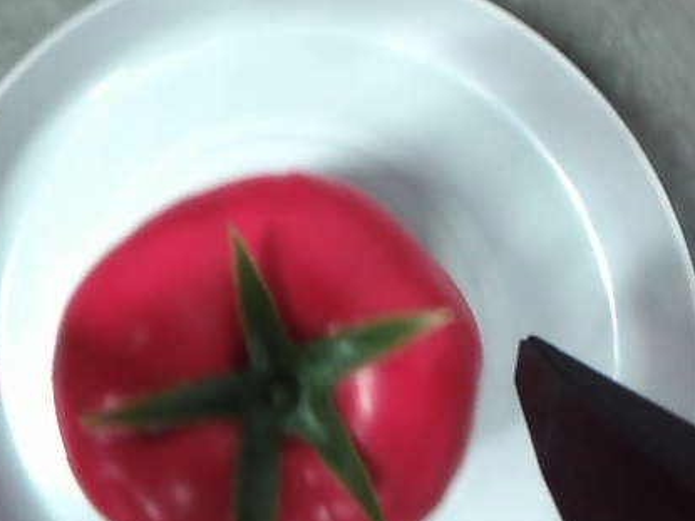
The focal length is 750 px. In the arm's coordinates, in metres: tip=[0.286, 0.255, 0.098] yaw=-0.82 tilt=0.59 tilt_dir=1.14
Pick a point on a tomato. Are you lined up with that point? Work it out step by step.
Tomato: at (268, 444)
Going straight down, the gripper lands at: (265, 362)
Offset right in the picture: about 0.000 m
Offset up in the picture: about -0.013 m
Picture right, in the arm's axes = (cos(yaw), sin(yaw)) = (cos(-0.82), sin(-0.82)) = (0.682, -0.731)
Picture up, in the arm's axes = (-sin(yaw), cos(yaw)) = (0.731, 0.682)
Move = offset right * picture right + offset up * picture up = 0.000 * (0.682, -0.731) + (-0.013) * (0.731, 0.682) = (-0.010, -0.009) m
New position = tip + move = (0.286, 0.255) + (-0.010, -0.009) = (0.276, 0.246) m
Length of the move = sqrt((-0.010)^2 + (-0.009)^2) = 0.013 m
Lined up (within 0.02 m)? 0.013 < 0.02, so yes
